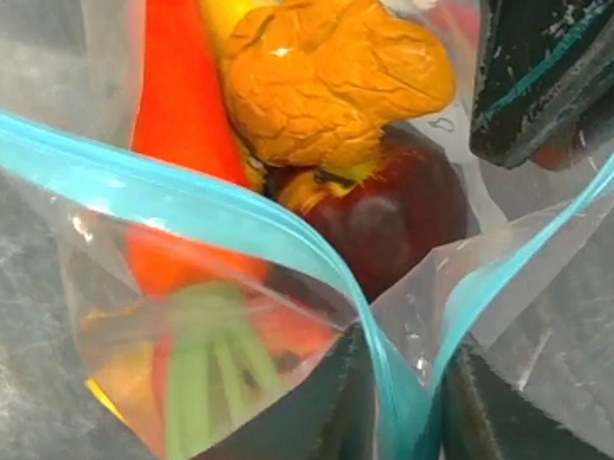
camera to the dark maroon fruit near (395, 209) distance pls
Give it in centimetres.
Its depth is about 23.0 centimetres.
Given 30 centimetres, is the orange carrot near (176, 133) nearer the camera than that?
yes
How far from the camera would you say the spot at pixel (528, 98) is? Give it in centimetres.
Roughly 13.2 centimetres from the viewpoint.
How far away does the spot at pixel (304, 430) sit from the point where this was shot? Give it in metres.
0.091 metres, roughly.
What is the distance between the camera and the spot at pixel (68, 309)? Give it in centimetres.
I'd estimate 35.7 centimetres.
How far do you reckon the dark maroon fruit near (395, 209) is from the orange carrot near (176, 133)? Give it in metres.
About 0.073 metres.
